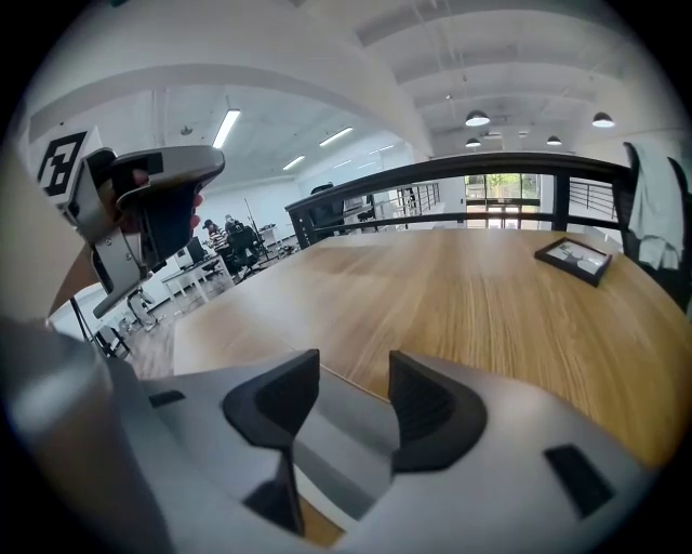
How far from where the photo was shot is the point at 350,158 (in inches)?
192.04

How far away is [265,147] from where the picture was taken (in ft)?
13.320

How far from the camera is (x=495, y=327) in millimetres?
146

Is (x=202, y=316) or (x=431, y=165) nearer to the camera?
(x=202, y=316)

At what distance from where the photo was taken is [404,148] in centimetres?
416.7

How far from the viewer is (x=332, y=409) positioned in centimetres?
12.2

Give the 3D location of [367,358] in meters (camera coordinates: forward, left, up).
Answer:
(0.167, -0.020, -0.095)

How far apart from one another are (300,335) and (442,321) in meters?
0.199

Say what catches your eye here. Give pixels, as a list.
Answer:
- case (337, 438)

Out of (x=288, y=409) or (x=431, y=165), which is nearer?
(x=288, y=409)

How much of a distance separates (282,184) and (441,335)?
22.891 feet

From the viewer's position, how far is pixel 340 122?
361.7 centimetres

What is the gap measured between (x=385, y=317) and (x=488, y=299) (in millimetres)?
153

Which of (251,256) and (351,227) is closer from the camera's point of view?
(351,227)

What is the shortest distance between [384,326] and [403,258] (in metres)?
0.236

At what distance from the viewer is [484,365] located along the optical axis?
115mm

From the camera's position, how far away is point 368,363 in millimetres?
162

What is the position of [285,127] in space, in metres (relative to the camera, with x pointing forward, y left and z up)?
(3.433, 1.736, 4.023)
